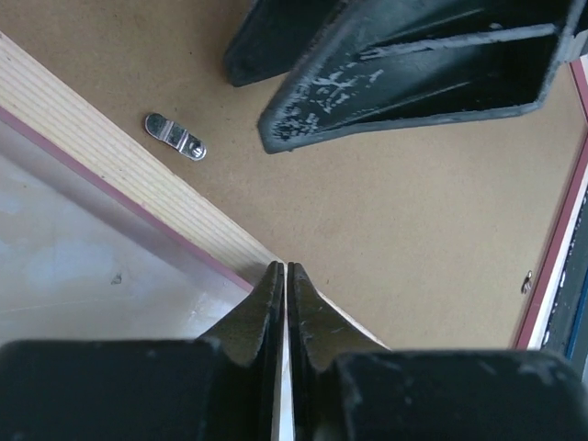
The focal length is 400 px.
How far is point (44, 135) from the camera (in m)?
0.105
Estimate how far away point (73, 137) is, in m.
0.109
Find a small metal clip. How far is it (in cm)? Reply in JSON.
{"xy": [163, 129], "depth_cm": 13.3}
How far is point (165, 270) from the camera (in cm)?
14.9
